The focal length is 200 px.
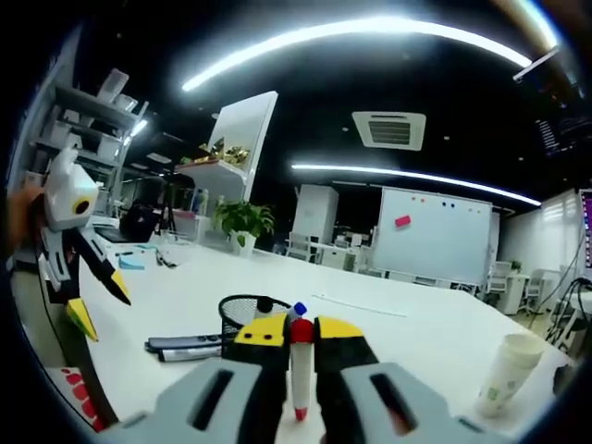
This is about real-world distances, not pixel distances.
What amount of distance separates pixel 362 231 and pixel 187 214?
548.2 cm

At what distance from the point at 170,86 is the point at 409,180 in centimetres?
554.9

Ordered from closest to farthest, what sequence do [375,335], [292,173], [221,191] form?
[375,335], [221,191], [292,173]

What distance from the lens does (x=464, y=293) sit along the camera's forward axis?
0.727m

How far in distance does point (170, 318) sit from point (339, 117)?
301.8 cm

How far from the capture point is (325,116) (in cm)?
261.5

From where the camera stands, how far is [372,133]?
97.59 inches

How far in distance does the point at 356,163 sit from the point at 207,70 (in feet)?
11.331

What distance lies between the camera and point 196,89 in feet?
7.005

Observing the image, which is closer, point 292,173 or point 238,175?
point 238,175

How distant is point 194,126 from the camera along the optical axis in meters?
3.227

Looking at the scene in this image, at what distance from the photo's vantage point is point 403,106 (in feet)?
6.326

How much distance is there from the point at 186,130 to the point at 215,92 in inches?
65.51

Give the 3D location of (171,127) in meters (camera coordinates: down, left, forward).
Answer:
(-2.134, 2.956, 3.174)

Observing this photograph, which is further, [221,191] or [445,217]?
[221,191]

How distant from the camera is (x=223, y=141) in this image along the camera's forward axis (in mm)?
1159

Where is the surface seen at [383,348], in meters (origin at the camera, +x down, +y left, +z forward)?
(0.229, -0.144, 0.281)

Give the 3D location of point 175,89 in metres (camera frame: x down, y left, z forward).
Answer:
(-2.168, 2.093, 2.043)

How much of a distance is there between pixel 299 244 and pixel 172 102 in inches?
144.16

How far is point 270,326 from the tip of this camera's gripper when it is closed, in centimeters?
5.0

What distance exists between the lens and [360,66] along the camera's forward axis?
4.881 ft

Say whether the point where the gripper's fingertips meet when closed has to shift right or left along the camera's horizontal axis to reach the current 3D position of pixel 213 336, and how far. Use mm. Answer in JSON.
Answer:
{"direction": "left", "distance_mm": 143}

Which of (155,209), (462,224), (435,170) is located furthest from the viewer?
(435,170)

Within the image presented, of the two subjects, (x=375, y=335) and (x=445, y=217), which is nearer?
(x=375, y=335)

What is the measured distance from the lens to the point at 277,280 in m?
0.673

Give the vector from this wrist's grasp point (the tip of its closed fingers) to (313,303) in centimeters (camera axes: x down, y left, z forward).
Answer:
(16.4, -1.1, 37.0)

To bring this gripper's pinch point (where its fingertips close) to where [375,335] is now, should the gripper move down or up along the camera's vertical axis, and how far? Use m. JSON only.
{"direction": "down", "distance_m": 0.177}
